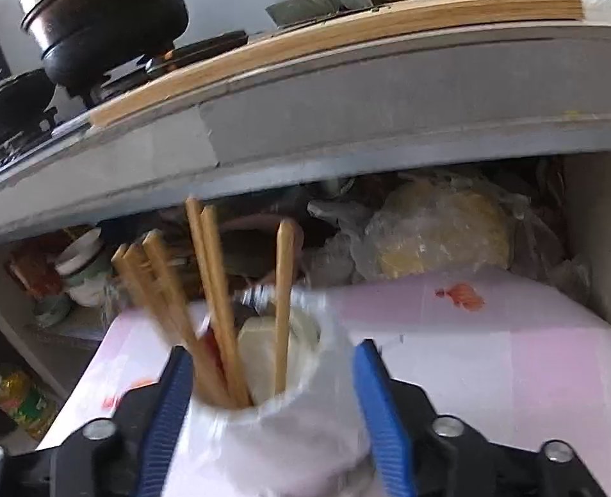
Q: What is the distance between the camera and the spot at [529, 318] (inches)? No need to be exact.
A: The camera is 15 inches from the spot at [529, 318].
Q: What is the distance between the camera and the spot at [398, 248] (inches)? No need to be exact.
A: The camera is 20 inches from the spot at [398, 248].
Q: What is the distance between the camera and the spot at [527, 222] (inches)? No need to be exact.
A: The camera is 20 inches from the spot at [527, 222].
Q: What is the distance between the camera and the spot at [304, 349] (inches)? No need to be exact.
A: The camera is 9 inches from the spot at [304, 349].
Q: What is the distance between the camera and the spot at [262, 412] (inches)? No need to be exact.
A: The camera is 8 inches from the spot at [262, 412].
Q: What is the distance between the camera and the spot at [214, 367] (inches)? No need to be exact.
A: The camera is 9 inches from the spot at [214, 367].
